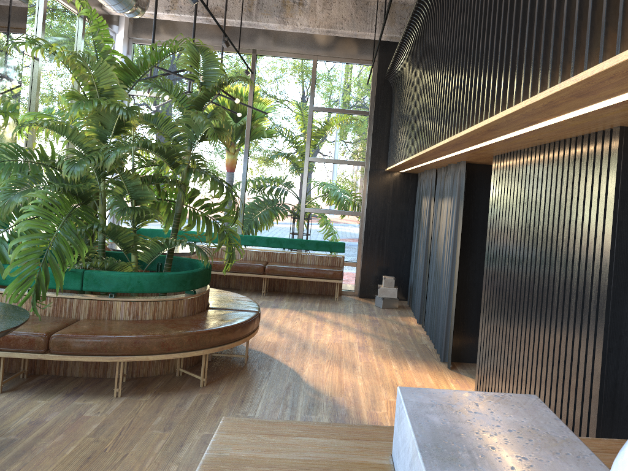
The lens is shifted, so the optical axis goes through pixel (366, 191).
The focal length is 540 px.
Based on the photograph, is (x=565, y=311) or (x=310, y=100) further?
(x=310, y=100)

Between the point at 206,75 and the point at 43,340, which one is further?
the point at 206,75

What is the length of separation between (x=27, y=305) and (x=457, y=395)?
4.26 meters

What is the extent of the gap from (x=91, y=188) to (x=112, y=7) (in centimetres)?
236

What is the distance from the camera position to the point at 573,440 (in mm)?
989

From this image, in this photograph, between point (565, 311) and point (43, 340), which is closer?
point (565, 311)

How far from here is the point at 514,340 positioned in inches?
145

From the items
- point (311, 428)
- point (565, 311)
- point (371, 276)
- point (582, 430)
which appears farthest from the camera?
point (371, 276)

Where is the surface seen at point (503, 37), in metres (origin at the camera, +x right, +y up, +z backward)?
(0.69, 0.78, -2.75)

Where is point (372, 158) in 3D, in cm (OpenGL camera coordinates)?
(10, 53, -859)

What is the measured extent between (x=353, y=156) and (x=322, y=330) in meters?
3.31

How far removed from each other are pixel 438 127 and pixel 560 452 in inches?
140

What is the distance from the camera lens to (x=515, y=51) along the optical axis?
254 centimetres

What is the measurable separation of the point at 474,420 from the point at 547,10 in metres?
1.67

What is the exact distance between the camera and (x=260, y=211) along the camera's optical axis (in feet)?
28.6

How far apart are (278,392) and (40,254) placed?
2086 millimetres

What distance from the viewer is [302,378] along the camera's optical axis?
4682mm

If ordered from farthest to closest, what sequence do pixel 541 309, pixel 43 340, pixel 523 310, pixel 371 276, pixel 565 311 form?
1. pixel 371 276
2. pixel 43 340
3. pixel 523 310
4. pixel 541 309
5. pixel 565 311

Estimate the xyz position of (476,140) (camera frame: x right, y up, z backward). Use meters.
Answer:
(0.71, 0.33, -3.50)

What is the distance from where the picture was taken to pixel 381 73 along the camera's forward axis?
8.59 m

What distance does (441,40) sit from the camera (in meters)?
4.56

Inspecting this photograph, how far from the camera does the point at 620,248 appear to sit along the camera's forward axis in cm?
250

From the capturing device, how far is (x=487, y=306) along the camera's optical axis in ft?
14.2
